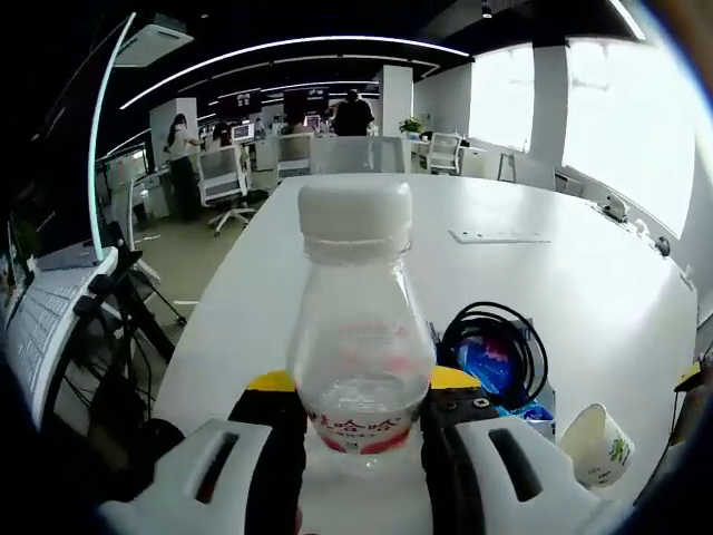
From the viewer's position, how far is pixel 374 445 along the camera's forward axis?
76mm

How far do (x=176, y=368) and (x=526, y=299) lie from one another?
0.477m

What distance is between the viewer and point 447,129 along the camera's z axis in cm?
442.8

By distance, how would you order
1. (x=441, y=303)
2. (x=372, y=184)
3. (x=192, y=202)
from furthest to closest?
(x=192, y=202) → (x=441, y=303) → (x=372, y=184)

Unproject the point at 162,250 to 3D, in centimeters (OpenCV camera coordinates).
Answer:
(-227.8, -17.8, 193.1)

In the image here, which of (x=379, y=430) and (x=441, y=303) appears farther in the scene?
(x=441, y=303)

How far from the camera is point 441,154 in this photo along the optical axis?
286.2 cm

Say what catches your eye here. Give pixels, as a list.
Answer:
- upright clear bottle (359, 323)

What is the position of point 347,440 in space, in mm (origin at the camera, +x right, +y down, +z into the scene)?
(-7, 69, 75)

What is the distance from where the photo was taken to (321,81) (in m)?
4.462

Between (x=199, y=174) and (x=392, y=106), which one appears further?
(x=392, y=106)

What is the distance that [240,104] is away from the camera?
2.264 meters

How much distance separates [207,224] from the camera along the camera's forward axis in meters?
2.391

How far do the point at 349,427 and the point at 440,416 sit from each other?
0.032m

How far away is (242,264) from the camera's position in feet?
1.201

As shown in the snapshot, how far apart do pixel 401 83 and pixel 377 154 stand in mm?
5268

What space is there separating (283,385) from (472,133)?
485.7cm

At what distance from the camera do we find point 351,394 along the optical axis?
0.215 feet
